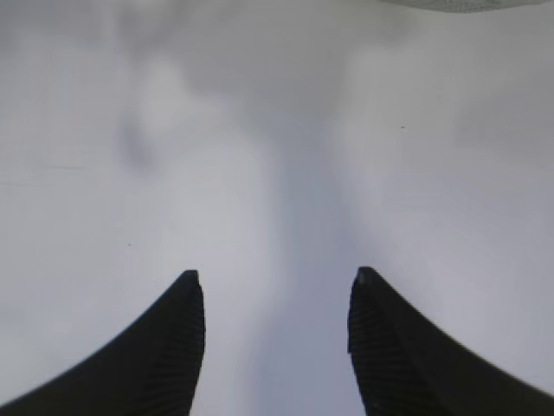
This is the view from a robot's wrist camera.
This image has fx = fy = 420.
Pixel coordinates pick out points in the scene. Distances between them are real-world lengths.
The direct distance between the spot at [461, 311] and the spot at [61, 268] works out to twenty-eight centimetres.
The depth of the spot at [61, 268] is twenty-eight centimetres.
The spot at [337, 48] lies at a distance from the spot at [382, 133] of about six centimetres.
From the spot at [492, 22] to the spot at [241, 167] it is nineteen centimetres.
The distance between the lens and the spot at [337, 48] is twenty-seven centimetres.
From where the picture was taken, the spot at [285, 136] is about twenty-eight centimetres away.
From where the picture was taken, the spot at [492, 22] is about twenty-seven centimetres away.
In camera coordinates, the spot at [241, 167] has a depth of twenty-eight centimetres.
